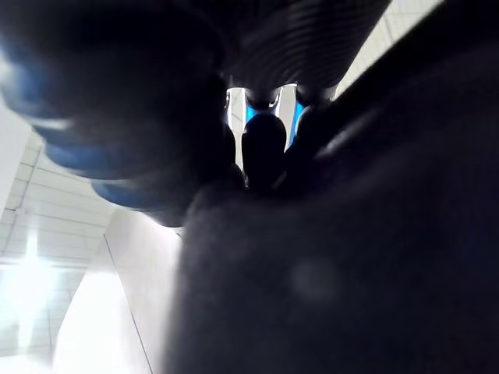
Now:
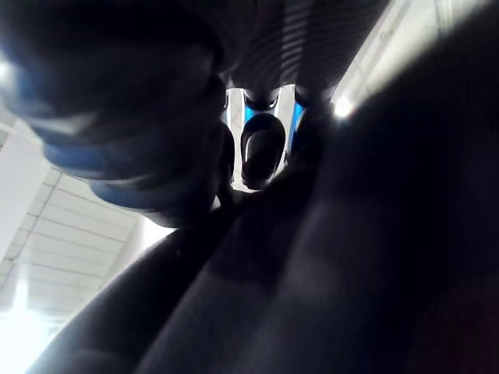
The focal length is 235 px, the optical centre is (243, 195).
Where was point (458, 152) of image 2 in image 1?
out of view
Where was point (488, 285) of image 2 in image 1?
on the gripper
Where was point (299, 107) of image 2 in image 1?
on the gripper
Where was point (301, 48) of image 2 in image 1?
on the gripper
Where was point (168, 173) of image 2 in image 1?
on the gripper
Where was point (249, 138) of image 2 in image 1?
on the gripper
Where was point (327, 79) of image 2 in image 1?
on the gripper
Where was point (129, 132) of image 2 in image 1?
on the gripper
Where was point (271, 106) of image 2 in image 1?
on the gripper
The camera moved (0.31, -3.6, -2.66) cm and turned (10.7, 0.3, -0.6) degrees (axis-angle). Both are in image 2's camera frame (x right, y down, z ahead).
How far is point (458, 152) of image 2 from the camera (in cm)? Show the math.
Same point in image 1: out of view, so can't triangulate
Estimated depth ≈ 6.5 cm
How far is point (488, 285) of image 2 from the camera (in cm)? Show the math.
Same point in image 1: it moves with the camera, so can't triangulate
Estimated depth ≈ 4.9 cm
